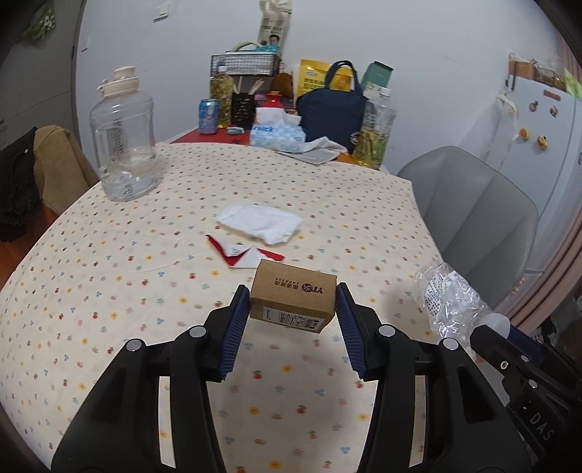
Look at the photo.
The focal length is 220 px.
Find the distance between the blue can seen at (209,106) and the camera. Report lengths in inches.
22.4 in.
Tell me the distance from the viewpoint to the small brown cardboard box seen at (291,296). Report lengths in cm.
11.2 cm.
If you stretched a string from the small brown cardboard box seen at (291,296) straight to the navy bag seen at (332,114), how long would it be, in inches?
23.8 in.
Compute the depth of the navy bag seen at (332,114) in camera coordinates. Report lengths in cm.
57.3 cm.
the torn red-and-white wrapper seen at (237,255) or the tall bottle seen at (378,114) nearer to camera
The torn red-and-white wrapper.
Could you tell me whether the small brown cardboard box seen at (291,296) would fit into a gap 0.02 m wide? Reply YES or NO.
NO.
